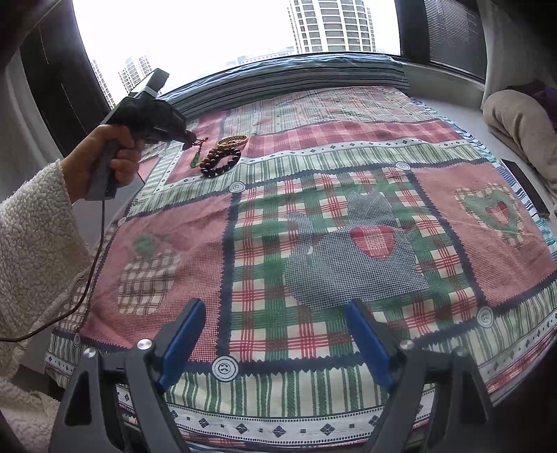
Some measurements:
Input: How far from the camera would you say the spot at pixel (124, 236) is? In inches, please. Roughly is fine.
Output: 12 in
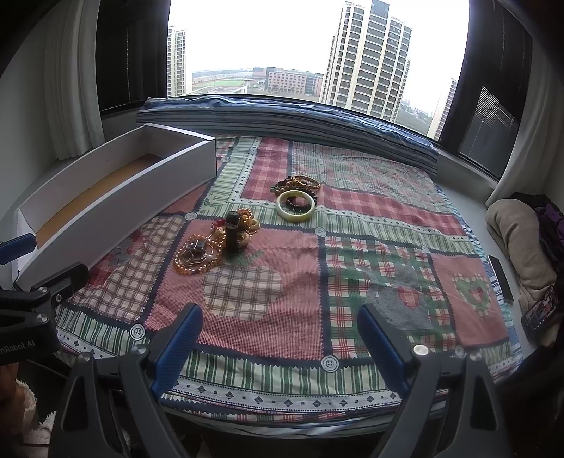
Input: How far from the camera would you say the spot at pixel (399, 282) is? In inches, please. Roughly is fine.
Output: 13 in
